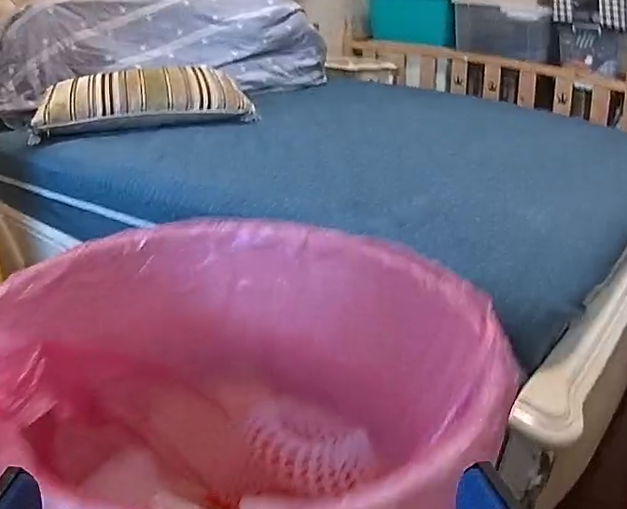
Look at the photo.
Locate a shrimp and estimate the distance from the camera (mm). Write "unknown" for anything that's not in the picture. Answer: unknown
For the log: distance between the surface at column 608, row 339 and the surface at column 1, row 293? Answer: They're about 726 mm apart.
Can you see the pink-lined bin? Write 1 for yes and 0 for no. Answer: 1
Relative to the camera, is the surface at column 583, row 55 farther off than the surface at column 352, row 120? Write 1 for yes and 0 for no. Answer: 1
